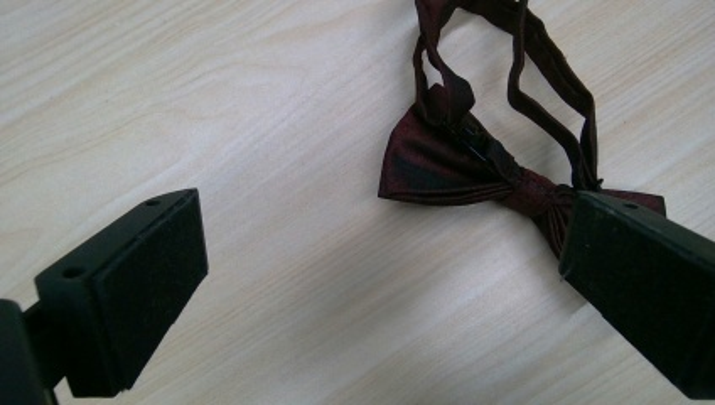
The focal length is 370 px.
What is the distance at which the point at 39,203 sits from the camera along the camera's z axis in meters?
0.165

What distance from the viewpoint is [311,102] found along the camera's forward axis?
0.169 meters

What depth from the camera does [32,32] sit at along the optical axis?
0.176m

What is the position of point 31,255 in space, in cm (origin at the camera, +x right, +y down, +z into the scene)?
(-14.5, 2.4, 16.2)

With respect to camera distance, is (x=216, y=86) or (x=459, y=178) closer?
(x=459, y=178)

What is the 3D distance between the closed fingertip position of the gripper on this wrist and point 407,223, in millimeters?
49

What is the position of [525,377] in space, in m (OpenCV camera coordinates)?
(0.071, 0.073, 0.151)

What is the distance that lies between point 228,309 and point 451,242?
0.101 m

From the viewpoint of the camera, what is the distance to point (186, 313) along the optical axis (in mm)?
156

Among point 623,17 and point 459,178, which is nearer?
point 459,178

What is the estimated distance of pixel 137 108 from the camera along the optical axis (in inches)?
6.70

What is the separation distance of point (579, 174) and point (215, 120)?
6.37 inches

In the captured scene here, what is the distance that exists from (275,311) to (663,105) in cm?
19.8

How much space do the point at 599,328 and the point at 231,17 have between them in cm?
21.7

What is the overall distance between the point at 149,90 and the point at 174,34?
3.0cm

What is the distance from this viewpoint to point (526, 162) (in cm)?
16.4

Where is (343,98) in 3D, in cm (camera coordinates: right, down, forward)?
(-0.6, -4.8, 16.9)

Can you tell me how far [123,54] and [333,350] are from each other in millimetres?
169

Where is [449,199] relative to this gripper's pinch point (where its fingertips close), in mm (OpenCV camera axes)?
(27, -7, 34)

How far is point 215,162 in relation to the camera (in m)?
0.166

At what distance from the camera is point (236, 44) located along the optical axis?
6.82 inches

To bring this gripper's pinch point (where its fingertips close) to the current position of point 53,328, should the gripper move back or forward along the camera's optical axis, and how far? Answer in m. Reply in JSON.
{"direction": "back", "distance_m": 0.055}

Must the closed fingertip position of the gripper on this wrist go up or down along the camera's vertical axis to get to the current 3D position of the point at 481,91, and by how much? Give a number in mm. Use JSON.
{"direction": "up", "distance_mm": 57}

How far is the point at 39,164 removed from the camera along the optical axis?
0.167m
